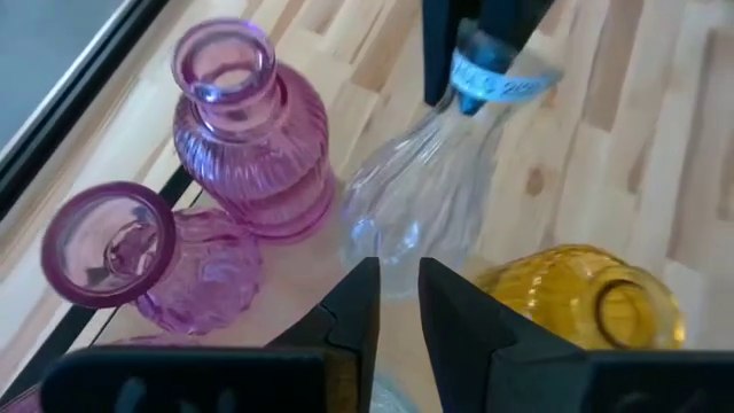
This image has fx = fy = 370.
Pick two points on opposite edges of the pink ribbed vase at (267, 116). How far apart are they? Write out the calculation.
Physical size ≈ 5.7 cm
Endpoints: (196, 181), (307, 81)
Size in pixels = √((307 - 196)² + (181 - 81)²) = 149 px
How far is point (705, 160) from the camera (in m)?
0.434
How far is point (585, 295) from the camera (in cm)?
13.5
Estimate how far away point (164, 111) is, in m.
0.395
